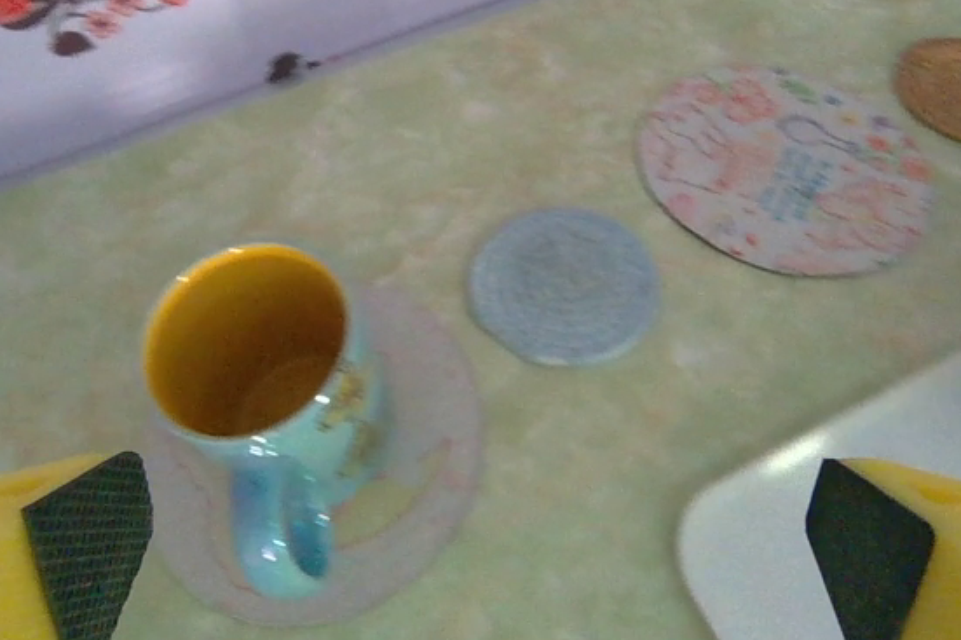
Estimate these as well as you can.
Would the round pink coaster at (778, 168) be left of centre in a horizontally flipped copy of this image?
yes
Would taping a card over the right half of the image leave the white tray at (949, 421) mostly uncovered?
no
